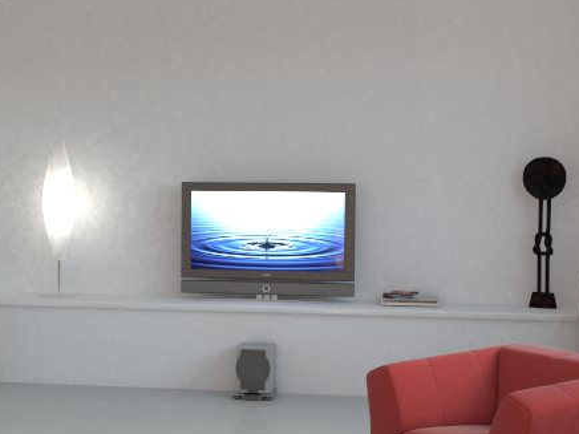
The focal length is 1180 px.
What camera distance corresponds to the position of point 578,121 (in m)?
9.08

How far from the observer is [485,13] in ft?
30.0

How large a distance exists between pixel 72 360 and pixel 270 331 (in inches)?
61.4

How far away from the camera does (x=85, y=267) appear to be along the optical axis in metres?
9.57

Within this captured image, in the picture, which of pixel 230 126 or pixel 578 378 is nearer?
pixel 578 378

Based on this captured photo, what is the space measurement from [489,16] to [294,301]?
265 cm

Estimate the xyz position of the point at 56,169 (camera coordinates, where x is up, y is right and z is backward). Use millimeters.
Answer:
(376, -1833, -9178)

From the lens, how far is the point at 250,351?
27.8 feet

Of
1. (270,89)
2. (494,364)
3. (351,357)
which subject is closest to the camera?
(494,364)

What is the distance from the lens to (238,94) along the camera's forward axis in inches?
369

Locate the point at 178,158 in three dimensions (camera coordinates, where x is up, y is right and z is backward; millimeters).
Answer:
(470, -894, -9446)

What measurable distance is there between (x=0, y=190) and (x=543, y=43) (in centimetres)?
449

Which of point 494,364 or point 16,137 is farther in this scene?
point 16,137

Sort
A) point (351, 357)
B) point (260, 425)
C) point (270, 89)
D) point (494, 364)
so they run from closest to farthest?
point (494, 364) < point (260, 425) < point (351, 357) < point (270, 89)

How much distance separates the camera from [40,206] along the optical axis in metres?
9.60

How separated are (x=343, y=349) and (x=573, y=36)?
2946 mm

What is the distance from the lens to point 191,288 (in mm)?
9217

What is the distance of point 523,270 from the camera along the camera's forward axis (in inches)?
361

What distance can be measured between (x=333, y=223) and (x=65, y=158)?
217 cm

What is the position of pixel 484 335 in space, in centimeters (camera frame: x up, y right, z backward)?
(-86, 141, -862)

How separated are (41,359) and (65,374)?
22 centimetres

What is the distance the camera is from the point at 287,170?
9352 mm

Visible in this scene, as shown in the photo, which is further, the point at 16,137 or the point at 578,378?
the point at 16,137
